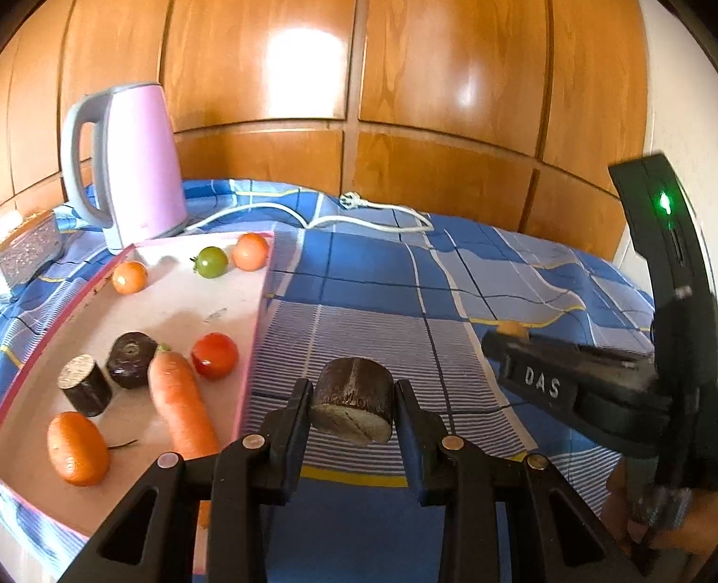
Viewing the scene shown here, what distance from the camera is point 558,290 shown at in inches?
12.82

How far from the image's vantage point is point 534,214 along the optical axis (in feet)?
1.75

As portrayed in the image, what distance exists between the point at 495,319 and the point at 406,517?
0.21 meters

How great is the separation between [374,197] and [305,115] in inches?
7.95

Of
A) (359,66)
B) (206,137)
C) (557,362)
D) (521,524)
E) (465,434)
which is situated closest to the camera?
(521,524)

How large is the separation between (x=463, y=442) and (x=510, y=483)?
0.065 ft

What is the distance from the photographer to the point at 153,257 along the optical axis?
0.28m

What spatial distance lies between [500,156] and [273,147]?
0.43 meters

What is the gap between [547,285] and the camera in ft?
1.13

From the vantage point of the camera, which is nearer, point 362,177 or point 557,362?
point 557,362

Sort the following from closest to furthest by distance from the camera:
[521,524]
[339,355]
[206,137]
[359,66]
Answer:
[521,524] < [339,355] < [359,66] < [206,137]

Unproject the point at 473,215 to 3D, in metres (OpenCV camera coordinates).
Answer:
(0.233, -0.156, 0.541)

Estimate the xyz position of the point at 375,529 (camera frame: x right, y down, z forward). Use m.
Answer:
(0.008, 0.107, 0.097)

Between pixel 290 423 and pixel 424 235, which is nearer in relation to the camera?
pixel 290 423

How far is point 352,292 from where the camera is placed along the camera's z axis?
0.900 ft

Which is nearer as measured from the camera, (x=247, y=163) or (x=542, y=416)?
(x=542, y=416)

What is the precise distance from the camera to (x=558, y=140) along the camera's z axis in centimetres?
44.1

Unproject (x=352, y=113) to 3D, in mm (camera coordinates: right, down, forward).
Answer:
(-9, -319, 445)

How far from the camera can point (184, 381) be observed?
0.12 metres

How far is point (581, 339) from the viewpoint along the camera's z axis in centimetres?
22.6

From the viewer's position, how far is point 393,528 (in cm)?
9.8

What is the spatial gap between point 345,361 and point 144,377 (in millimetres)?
131

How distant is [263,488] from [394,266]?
288 mm
